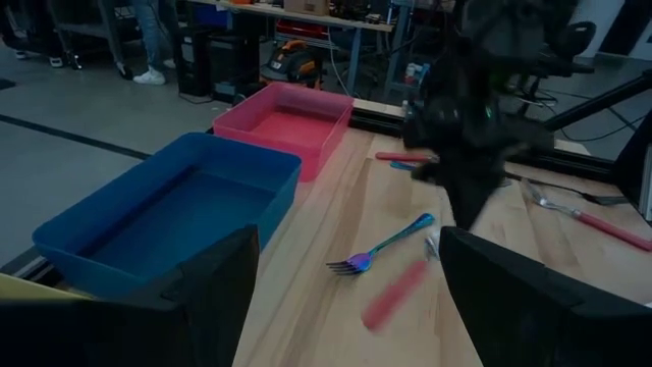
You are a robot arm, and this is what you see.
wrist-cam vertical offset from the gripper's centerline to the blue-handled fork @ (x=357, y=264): 16.4 cm down.
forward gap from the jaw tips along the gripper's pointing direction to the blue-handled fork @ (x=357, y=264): 23.9 cm.
